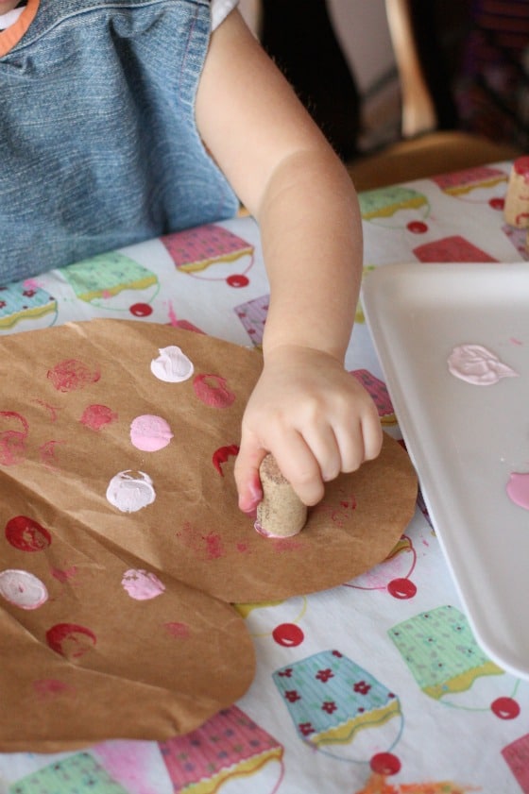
Give your best guess for how wide the wine cork at (278, 503) is.
2.1 cm

